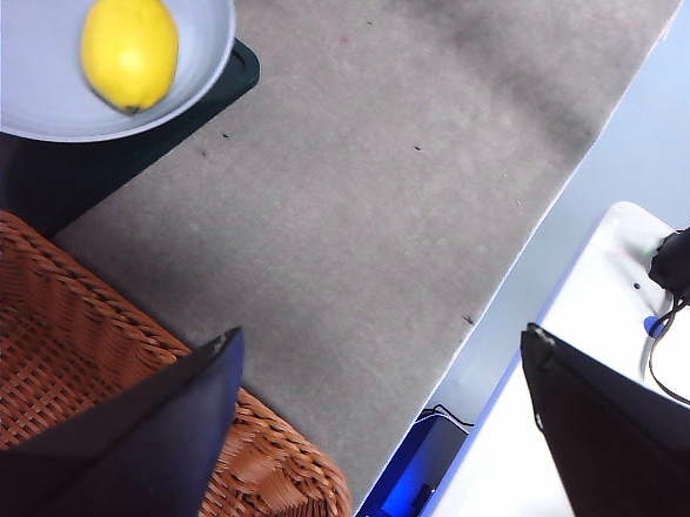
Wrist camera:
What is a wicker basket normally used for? Holding or carrying things
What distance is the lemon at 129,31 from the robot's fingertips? 0.351 metres.
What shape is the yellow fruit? It is oval.
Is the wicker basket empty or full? Empty
